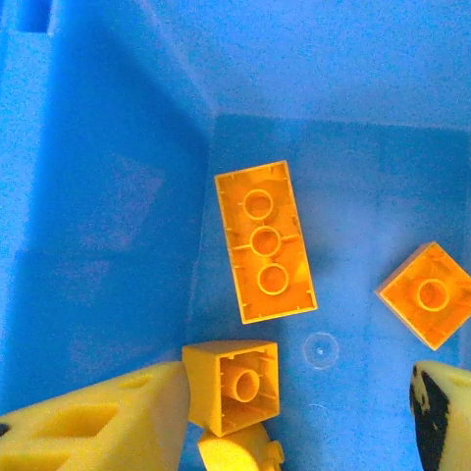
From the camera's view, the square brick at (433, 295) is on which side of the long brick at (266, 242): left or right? right
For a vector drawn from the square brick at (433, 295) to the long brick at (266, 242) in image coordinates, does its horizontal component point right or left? left
